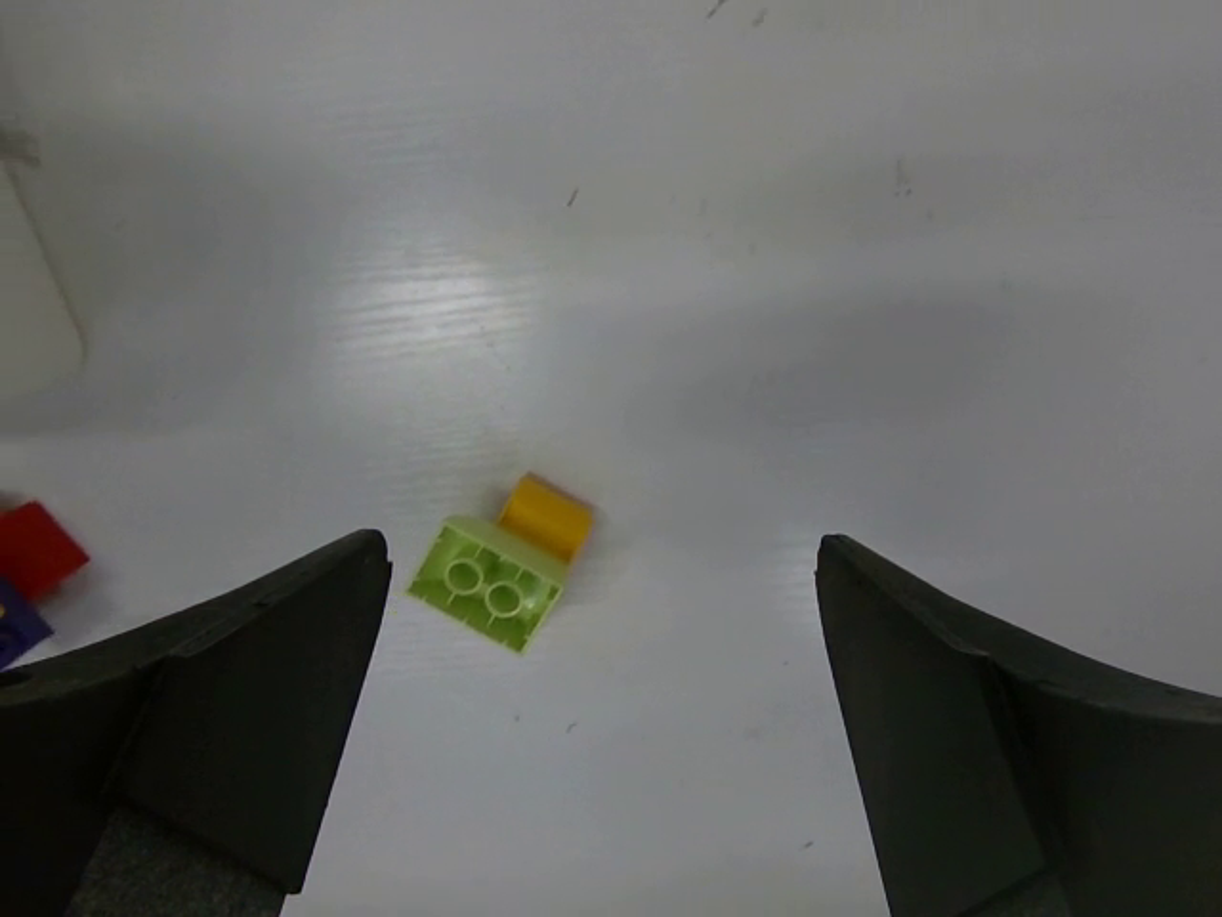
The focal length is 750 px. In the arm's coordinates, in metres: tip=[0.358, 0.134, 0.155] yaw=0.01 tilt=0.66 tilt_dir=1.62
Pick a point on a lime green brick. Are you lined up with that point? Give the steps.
Lime green brick: pixel (482, 574)
Spot straight below the gripper: (626, 427)
Error right in the image ≈ -0.047 m
Error up in the image ≈ -0.045 m
Image right, in the arm's axes = (cos(yaw), sin(yaw)) = (cos(0.01), sin(0.01)) = (1.000, 0.010)
Image up, in the arm's axes = (-sin(yaw), cos(yaw)) = (-0.010, 1.000)
Move = error right × image right + error up × image up = -0.047 × (1.000, 0.010) + (-0.045) × (-0.010, 1.000) = (-0.047, -0.045) m
Target = tip + move = (0.358, 0.134) + (-0.047, -0.045) = (0.311, 0.089) m
Distance to move = √((-0.047)² + (-0.045)²) = 0.065 m
Lined up (within 0.02 m)? 0.065 ≥ 0.02, so no
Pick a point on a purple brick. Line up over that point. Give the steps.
Purple brick: pixel (23, 629)
Spot straight below the gripper: (626, 427)
Error right in the image ≈ -0.223 m
Error up in the image ≈ -0.072 m
Image right, in the arm's axes = (cos(yaw), sin(yaw)) = (cos(0.01), sin(0.01)) = (1.000, 0.010)
Image up, in the arm's axes = (-sin(yaw), cos(yaw)) = (-0.010, 1.000)
Move = error right × image right + error up × image up = -0.223 × (1.000, 0.010) + (-0.072) × (-0.010, 1.000) = (-0.222, -0.074) m
Target = tip + move = (0.358, 0.134) + (-0.222, -0.074) = (0.136, 0.060) m
Distance to move = √((-0.222)² + (-0.074)²) = 0.234 m
Lined up to begin with (within 0.02 m)? 0.234 ≥ 0.02, so no
